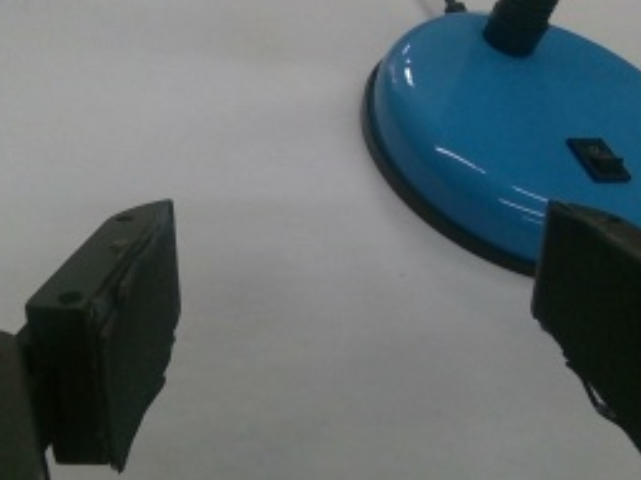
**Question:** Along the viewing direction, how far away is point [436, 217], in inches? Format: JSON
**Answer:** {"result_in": 7.6}

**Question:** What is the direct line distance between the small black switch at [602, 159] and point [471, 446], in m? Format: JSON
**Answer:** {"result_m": 0.111}

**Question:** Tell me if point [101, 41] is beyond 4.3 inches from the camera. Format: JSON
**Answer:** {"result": true}

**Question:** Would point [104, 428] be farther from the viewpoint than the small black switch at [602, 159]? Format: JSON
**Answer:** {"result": false}

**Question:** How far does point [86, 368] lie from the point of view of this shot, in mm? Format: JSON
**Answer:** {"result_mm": 65}

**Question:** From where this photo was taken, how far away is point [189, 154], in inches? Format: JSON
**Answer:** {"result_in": 7.6}

